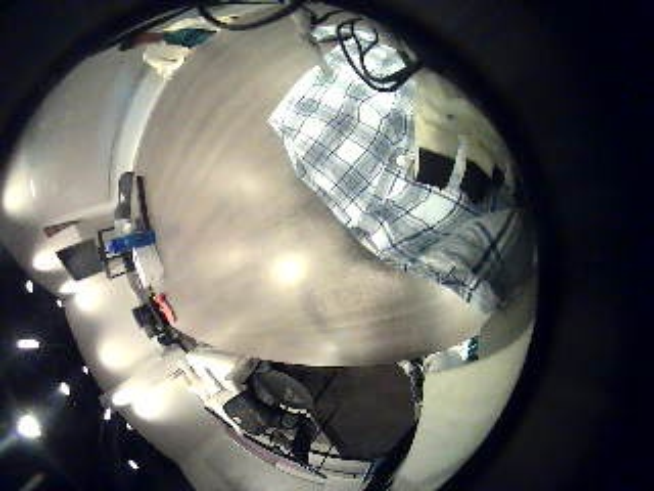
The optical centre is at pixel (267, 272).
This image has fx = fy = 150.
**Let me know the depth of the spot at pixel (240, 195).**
27.7 centimeters.

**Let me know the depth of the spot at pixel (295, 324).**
30.1 centimeters.

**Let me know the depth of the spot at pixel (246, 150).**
23.5 centimeters.

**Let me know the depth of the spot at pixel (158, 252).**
65.3 centimeters.

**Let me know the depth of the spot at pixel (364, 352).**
22.8 centimeters.

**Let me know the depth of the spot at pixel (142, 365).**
298.3 centimeters.

